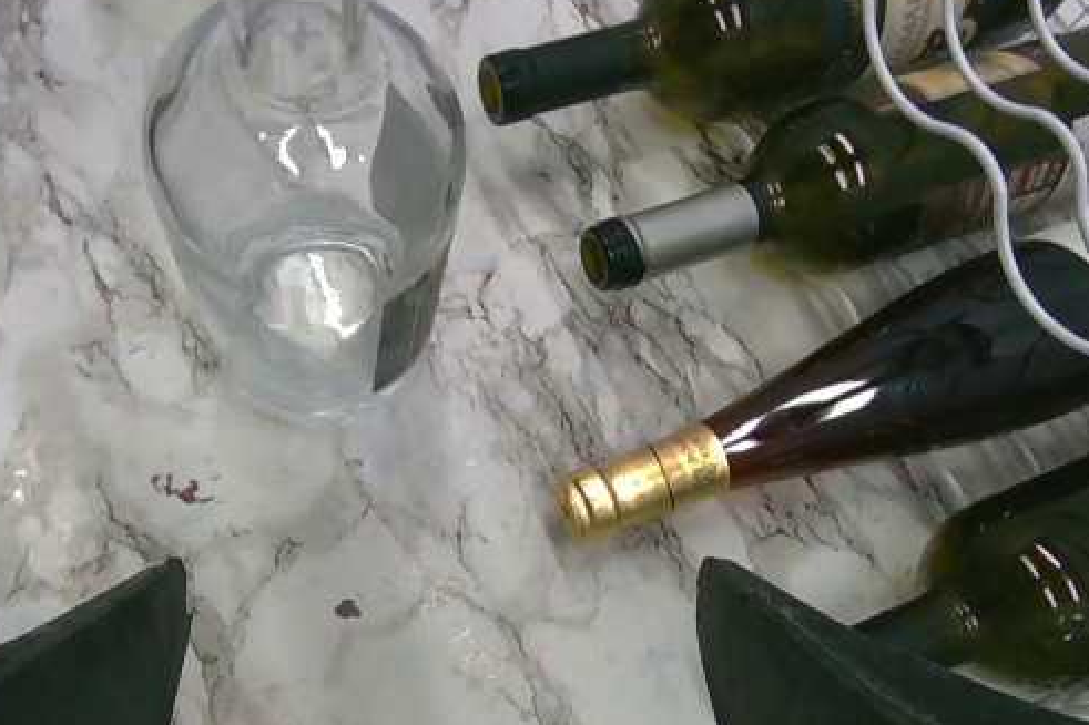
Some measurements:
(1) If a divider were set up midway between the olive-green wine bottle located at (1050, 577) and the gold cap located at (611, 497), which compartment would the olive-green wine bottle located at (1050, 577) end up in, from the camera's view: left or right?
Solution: Right.
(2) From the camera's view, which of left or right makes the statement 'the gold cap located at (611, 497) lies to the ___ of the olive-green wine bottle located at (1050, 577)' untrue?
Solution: Right.
